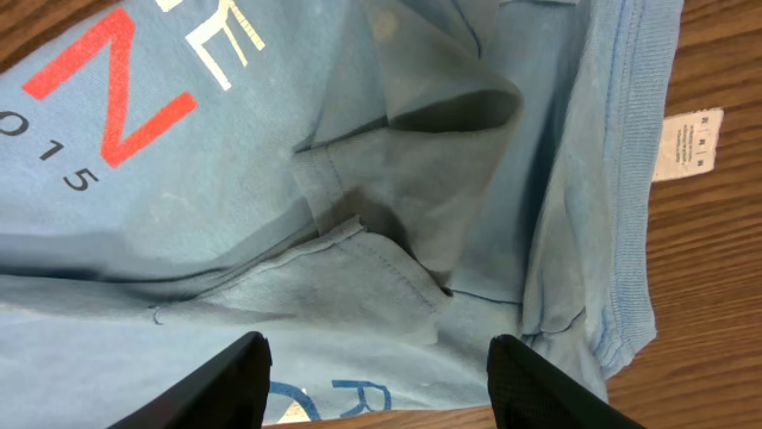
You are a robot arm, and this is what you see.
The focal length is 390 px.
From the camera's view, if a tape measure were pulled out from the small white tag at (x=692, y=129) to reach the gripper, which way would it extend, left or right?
Left.

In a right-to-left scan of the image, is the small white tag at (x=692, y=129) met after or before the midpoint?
Before.

